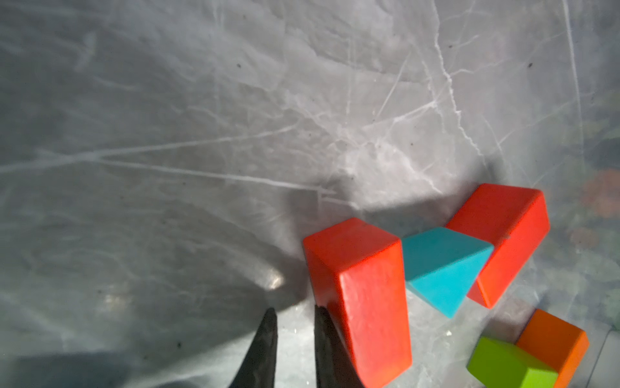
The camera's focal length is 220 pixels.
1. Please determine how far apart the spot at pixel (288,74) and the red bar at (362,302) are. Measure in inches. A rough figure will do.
3
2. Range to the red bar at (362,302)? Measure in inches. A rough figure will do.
3
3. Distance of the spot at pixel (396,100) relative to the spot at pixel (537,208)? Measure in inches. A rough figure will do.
4
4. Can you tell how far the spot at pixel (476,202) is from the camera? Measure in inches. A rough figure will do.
5
